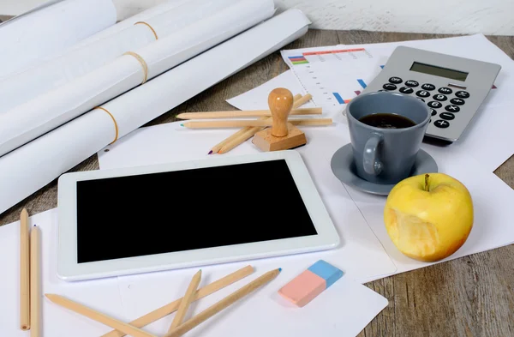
In camera coordinates, the yellow apple located at column 428, row 216 has a depth of 74.3 cm.
Lengthwise, the digital tablet located at column 188, row 214 comes in at around 25.3 cm.
The longest measurement of the gray saucer located at column 361, row 184 is around 10.7 cm.
Weighing the gray coffee cup located at column 385, row 142 against the calculator located at column 438, row 86 for camera distance, the nearer is the gray coffee cup.
Between the colored pencil located at column 253, row 123 and the digital tablet located at column 188, row 214, the one lying at greater depth is the colored pencil.
Edge to edge, the yellow apple located at column 428, row 216 spans 7.8 cm.
At full length, the colored pencil located at column 253, row 123 measures close to 16.8 cm.
To grasp the gray coffee cup located at column 385, row 142, the gripper must open about 8.9 cm.
